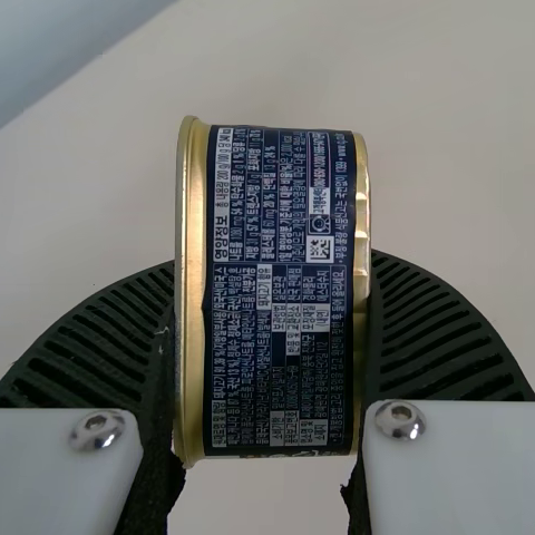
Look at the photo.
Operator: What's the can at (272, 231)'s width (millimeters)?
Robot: I'd estimate 47 mm.
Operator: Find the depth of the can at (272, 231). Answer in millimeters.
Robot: Close to 106 mm.
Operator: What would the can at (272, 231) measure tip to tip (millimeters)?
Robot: About 81 mm.
